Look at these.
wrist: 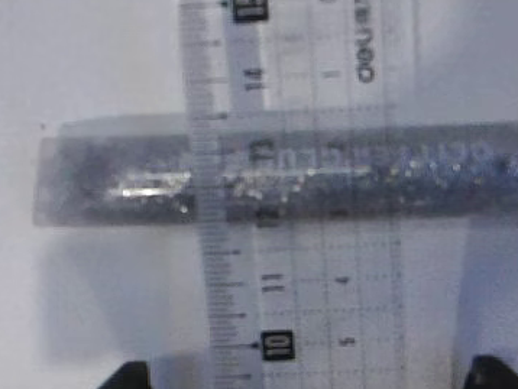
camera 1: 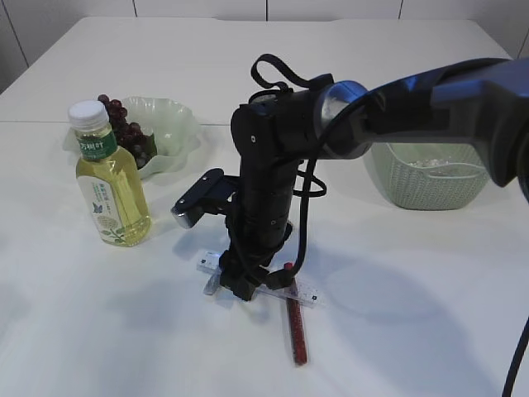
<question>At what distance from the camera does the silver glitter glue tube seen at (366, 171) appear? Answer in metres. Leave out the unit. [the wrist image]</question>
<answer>0.11</answer>
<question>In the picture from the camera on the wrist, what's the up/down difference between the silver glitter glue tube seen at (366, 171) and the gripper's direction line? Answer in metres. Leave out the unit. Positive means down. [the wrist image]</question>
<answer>-0.04</answer>
